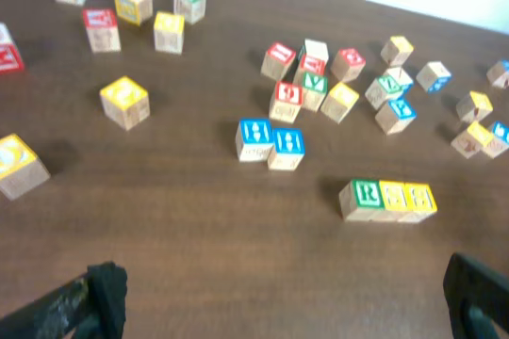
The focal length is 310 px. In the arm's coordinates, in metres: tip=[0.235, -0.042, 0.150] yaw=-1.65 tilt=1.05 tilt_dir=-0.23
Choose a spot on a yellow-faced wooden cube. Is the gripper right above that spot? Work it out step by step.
Yellow-faced wooden cube: pixel (6, 160)
Going straight down, the gripper lands at: (216, 330)
Offset right in the image ≈ -0.170 m
Offset up in the image ≈ 0.102 m
Image right, in the arm's axes = (cos(yaw), sin(yaw)) = (cos(-1.65), sin(-1.65)) = (-0.079, -0.997)
Image up, in the arm's axes = (-sin(yaw), cos(yaw)) = (0.997, -0.079)
Move = offset right × image right + offset up × image up = -0.170 × (-0.079, -0.997) + 0.102 × (0.997, -0.079) = (0.115, 0.161) m
Target = tip + move = (0.235, -0.042) + (0.115, 0.161) = (0.350, 0.119) m
Length of the move = √(0.115² + 0.161²) = 0.198 m
Lined up (within 0.02 m)? 0.198 ≥ 0.02, so no
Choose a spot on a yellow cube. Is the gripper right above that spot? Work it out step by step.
Yellow cube: pixel (343, 97)
Going straight down, the gripper lands at: (216, 330)
Offset right in the image ≈ 0.119 m
Offset up in the image ≈ 0.250 m
Image right, in the arm's axes = (cos(yaw), sin(yaw)) = (cos(-1.65), sin(-1.65)) = (-0.079, -0.997)
Image up, in the arm's axes = (-sin(yaw), cos(yaw)) = (0.997, -0.079)
Move = offset right × image right + offset up × image up = 0.119 × (-0.079, -0.997) + 0.250 × (0.997, -0.079) = (0.240, -0.138) m
Target = tip + move = (0.235, -0.042) + (0.240, -0.138) = (0.475, -0.180) m
Length of the move = √(0.240² + (-0.138)²) = 0.277 m
Lined up (within 0.02 m)? 0.277 ≥ 0.02, so no
